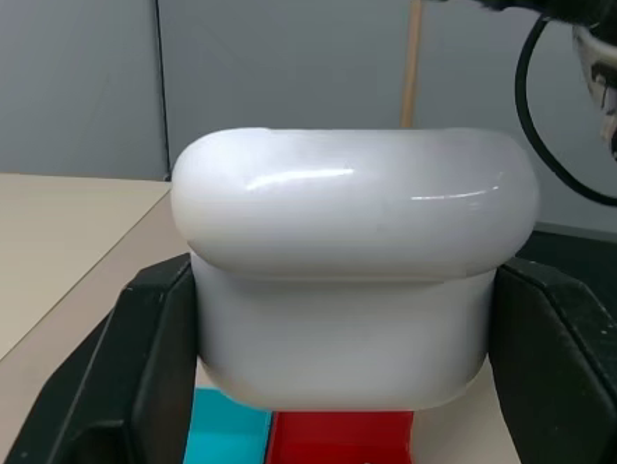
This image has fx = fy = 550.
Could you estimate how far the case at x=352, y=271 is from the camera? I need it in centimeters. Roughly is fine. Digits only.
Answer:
8
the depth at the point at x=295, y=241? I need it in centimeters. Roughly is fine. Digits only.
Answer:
7
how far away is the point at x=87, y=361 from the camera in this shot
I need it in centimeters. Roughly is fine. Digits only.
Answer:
7
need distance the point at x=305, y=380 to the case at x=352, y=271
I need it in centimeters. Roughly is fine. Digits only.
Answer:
2
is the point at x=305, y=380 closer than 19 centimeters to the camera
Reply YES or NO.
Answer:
YES.
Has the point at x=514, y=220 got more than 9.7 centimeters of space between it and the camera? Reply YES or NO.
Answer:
NO.
